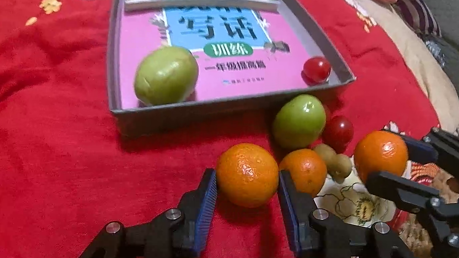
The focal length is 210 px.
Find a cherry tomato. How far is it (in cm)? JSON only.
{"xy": [317, 68], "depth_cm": 20.0}
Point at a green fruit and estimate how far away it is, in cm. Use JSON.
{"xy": [167, 74], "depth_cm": 11.5}
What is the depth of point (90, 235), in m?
0.09
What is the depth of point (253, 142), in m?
0.16
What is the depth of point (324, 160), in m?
0.17
